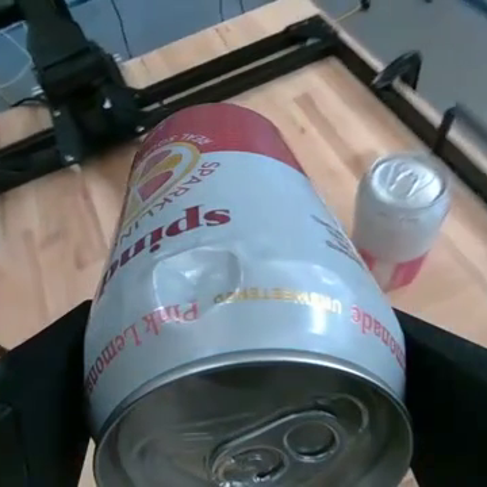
Relative to the jaws, the side-to-side position of the can located at <402, 195> is 13 cm to the right.
Along the gripper's pointing direction, the can located at <402, 195> lies ahead of the fingertips by 21 cm.
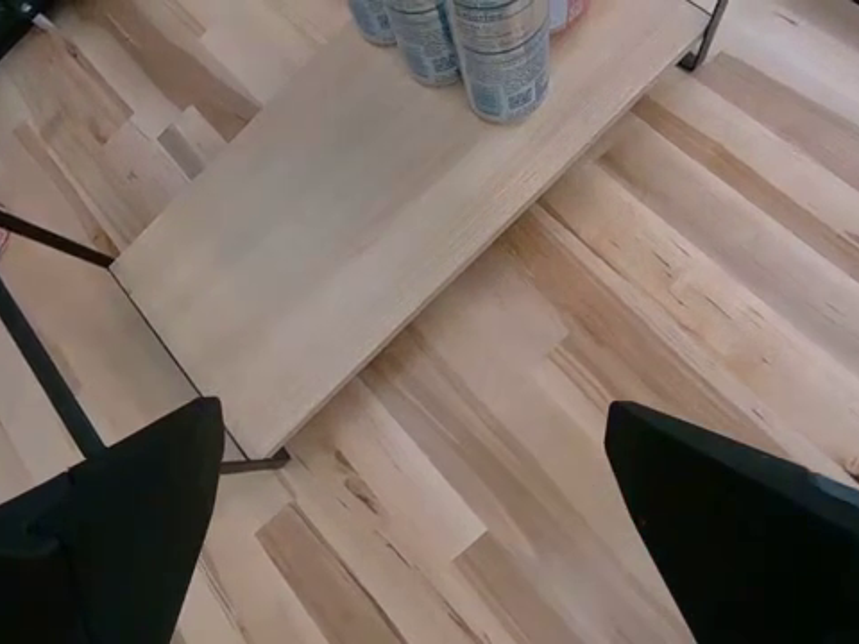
Relative to the jaws, the side-to-side position of the can located at <500, 27> is 5 cm to the right.
Along the gripper's pointing direction, the plank located at <365, 188> lies ahead of the fingertips by 31 cm.
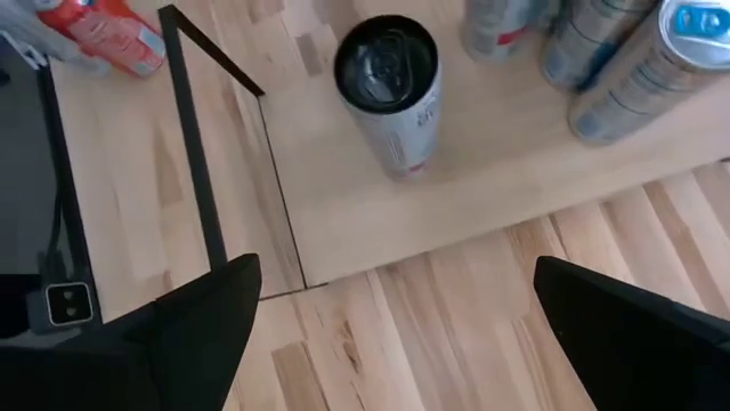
Along the gripper's pointing direction, the Spindrift can located at <389, 69> lies ahead of the fingertips by 11 cm.
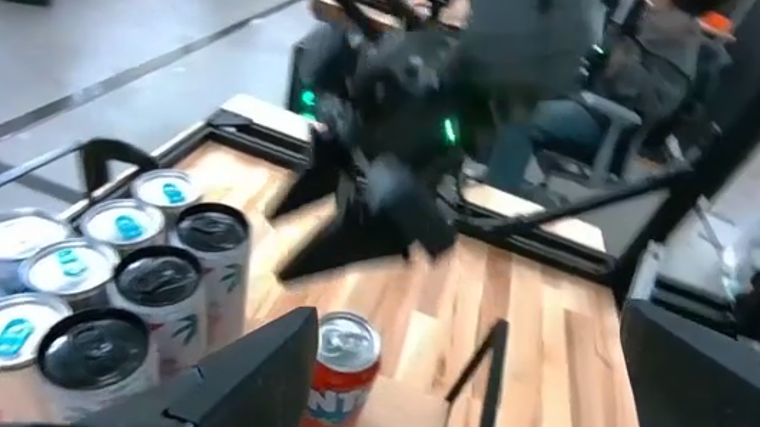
Along the gripper's pointing direction, the canned beverage located at <96, 358> lies ahead of the fingertips by 12 cm.
